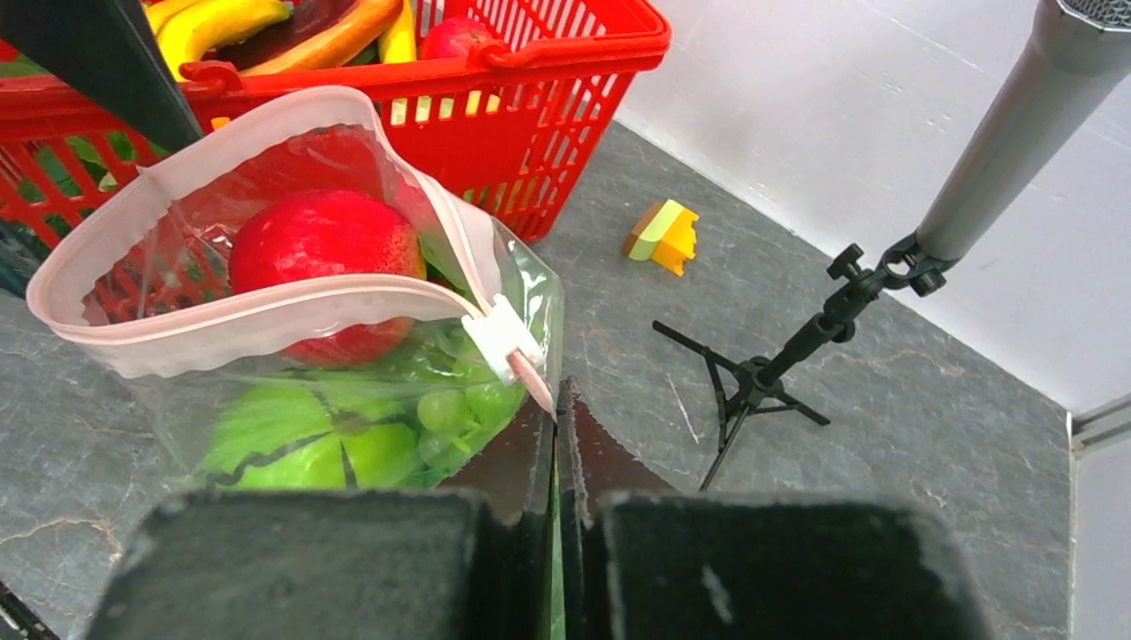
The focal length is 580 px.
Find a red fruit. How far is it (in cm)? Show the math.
Pixel: (458, 34)
Opposite edges: (425, 39), (493, 36)
Apparent size = √((493 - 425)² + (39 - 36)²) = 68 px
Physical size ≈ 6.4 cm
Depth = focal length · physical size / apparent size = 580 · 6.4 / 68 = 54.6 cm
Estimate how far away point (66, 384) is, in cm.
40.2
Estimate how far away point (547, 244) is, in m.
0.59
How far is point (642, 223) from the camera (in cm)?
59.5
